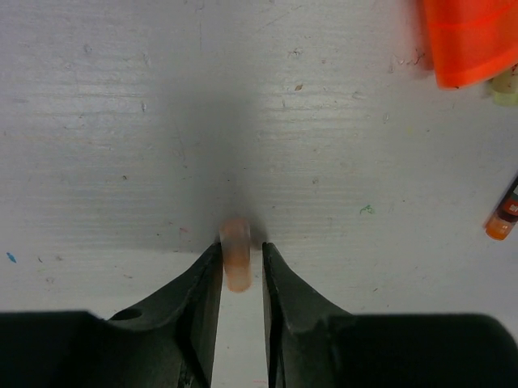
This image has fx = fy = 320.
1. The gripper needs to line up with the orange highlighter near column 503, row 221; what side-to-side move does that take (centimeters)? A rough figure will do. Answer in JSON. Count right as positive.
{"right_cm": 13}
